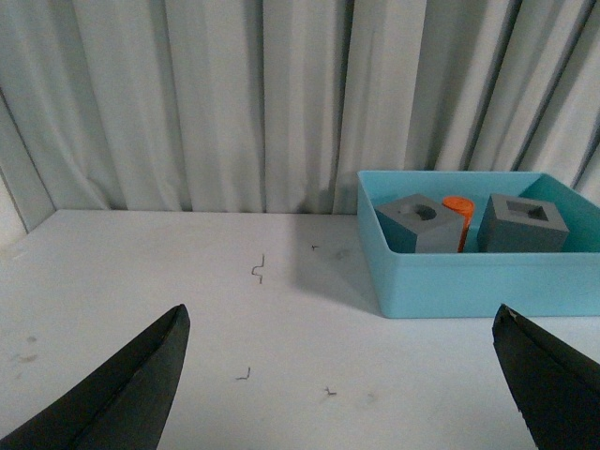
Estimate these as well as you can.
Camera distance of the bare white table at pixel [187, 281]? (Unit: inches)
20.5
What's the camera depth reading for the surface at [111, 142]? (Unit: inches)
23.2
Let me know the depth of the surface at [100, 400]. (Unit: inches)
2.6
